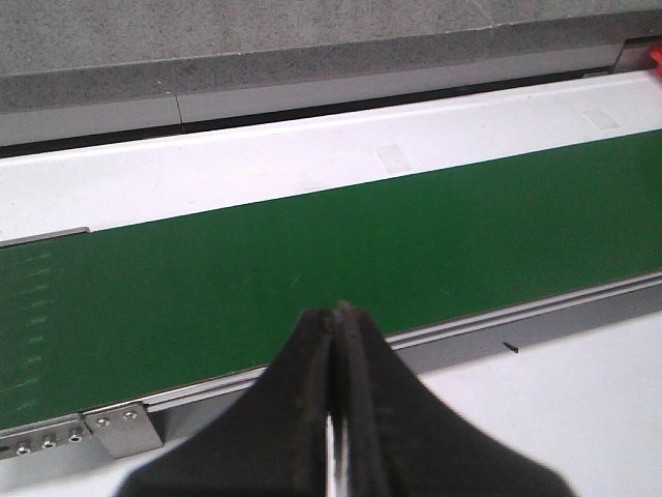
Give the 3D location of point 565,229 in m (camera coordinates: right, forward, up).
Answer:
(0.189, 0.414, -0.003)

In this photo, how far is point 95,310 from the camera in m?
0.353

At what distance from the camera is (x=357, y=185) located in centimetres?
44.3

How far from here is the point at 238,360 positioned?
1.081 feet

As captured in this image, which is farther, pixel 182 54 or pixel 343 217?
pixel 182 54

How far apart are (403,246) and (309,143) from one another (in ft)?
0.784

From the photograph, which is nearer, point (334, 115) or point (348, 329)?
point (348, 329)

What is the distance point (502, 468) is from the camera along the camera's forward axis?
0.062 meters

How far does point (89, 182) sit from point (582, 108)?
59.6 centimetres

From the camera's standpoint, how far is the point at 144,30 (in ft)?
1.831

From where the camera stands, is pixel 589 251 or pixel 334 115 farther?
pixel 334 115

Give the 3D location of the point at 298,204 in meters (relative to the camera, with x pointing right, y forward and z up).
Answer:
(-0.028, 0.427, 0.018)

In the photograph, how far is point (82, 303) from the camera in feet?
1.168

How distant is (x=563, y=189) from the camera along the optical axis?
0.446m

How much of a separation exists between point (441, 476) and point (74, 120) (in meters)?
0.594

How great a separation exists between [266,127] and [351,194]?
8.53 inches

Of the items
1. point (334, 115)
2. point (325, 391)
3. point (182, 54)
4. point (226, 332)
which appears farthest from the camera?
point (334, 115)

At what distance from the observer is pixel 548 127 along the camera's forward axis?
2.041 ft

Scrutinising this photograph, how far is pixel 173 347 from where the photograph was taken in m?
0.335

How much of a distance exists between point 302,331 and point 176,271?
0.967 ft

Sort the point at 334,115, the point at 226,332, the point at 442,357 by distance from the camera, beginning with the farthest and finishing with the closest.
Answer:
the point at 334,115 > the point at 442,357 > the point at 226,332

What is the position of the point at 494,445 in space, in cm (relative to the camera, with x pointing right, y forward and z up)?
(2.1, 6.7, -2.9)

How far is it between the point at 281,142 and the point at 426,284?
0.288 metres
